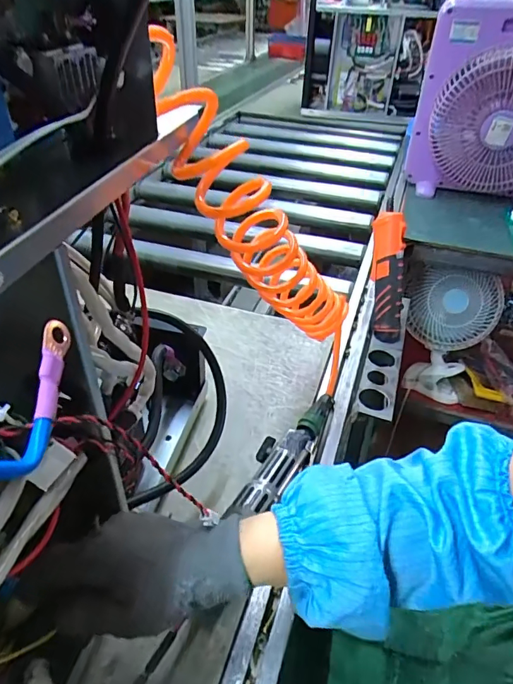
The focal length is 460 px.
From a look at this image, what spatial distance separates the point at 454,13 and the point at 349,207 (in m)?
0.408

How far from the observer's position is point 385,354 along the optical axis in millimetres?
700

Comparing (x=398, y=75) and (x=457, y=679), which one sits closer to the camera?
(x=457, y=679)

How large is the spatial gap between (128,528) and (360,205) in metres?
0.971

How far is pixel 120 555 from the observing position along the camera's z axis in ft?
0.974

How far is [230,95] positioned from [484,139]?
1.539 meters

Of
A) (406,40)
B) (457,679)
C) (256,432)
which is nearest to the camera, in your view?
(457,679)

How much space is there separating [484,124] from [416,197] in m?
0.174

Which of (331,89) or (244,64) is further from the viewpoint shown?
(244,64)

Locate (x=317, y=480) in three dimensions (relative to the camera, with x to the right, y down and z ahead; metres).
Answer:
(0.044, 0.100, 0.335)

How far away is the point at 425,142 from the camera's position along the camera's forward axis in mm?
945

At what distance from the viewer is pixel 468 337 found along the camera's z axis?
99.9 centimetres

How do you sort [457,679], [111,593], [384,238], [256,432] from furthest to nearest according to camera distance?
[384,238], [256,432], [457,679], [111,593]

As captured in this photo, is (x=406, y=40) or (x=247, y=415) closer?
(x=247, y=415)

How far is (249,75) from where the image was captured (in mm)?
1996

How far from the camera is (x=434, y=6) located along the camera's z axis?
1220mm

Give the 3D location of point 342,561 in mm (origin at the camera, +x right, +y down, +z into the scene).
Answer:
(54, 138, 291)

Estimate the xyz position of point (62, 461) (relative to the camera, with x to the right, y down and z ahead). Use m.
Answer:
(-0.094, 0.058, 0.225)

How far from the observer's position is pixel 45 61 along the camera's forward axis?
0.742 feet

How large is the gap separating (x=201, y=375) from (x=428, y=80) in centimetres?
74.5

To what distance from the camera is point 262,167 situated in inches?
46.87

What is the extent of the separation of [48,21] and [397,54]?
1.361 metres

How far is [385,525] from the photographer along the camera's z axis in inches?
12.17
